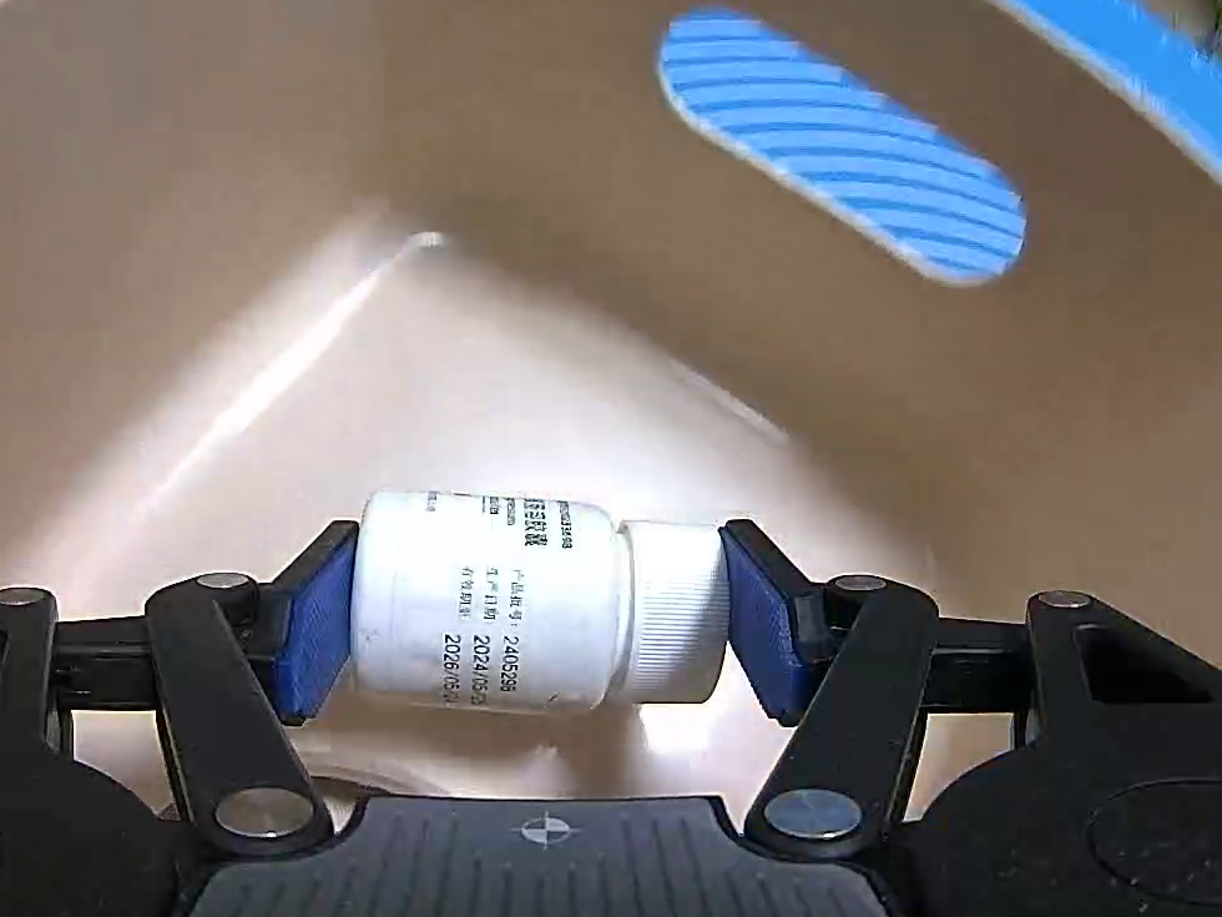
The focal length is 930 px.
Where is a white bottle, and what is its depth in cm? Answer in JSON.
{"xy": [504, 604], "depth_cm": 12.3}
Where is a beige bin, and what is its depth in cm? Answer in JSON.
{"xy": [311, 187], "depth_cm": 19.8}
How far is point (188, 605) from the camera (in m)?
0.090
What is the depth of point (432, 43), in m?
0.188
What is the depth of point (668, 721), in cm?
18.6
